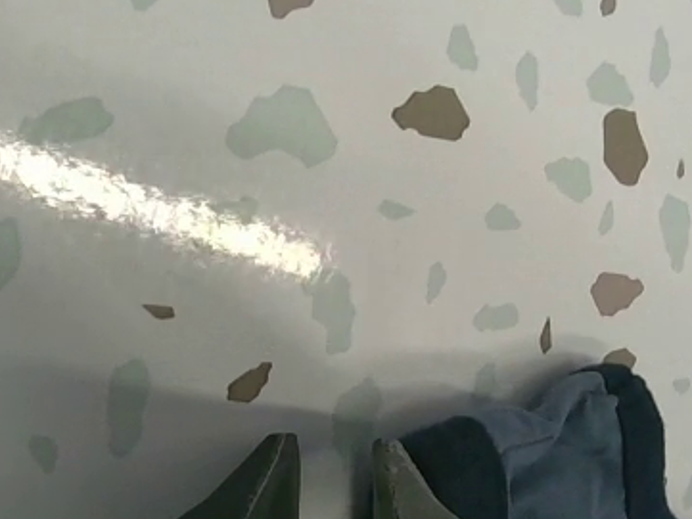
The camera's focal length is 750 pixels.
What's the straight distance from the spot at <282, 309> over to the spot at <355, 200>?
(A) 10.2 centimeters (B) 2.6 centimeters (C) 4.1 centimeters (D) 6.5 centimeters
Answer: B
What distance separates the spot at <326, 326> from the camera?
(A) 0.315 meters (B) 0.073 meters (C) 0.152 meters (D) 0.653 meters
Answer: C
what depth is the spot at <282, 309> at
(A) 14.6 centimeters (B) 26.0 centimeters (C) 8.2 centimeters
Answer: A
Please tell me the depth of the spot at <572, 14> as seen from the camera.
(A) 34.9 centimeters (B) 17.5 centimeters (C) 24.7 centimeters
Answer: B
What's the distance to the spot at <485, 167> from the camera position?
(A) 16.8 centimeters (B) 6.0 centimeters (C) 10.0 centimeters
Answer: A
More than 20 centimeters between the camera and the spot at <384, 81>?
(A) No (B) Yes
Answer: A
